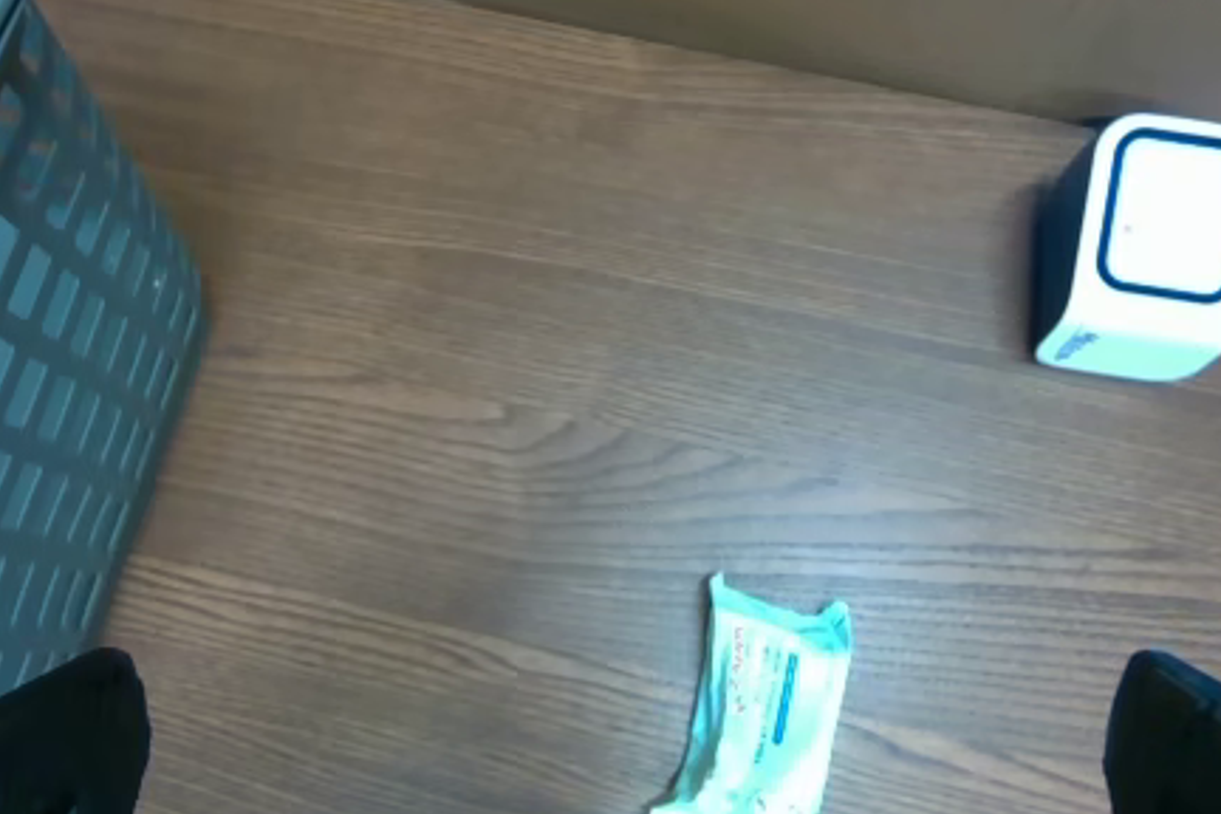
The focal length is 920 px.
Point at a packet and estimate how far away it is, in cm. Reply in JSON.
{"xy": [741, 804], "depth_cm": 43.0}
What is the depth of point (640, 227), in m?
0.549
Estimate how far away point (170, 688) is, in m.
0.470
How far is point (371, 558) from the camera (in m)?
0.490
